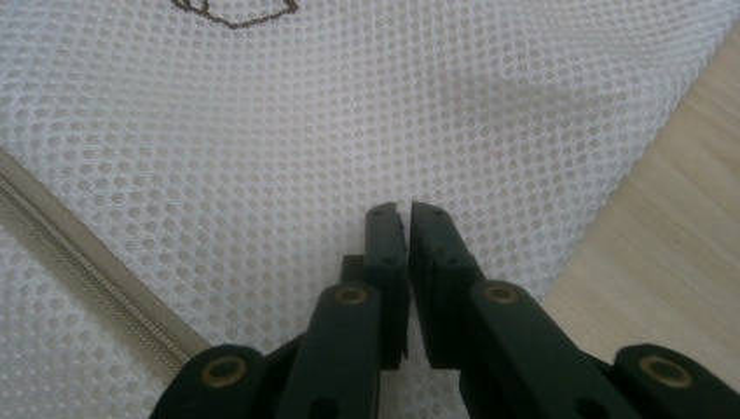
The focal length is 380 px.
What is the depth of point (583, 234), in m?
0.11
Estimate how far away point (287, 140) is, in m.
0.11
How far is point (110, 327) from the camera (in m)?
0.09
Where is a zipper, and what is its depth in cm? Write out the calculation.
Pixel: (164, 336)
Opposite edges: (75, 278), (105, 247)
Size in pixels = sqrt((105 - 75)^2 + (278 - 247)^2) = 43 px
True size: about 1.0 cm
Distance from the camera = focal length * true size / size in pixels = 380 * 1.0 / 43 = 8.8 cm
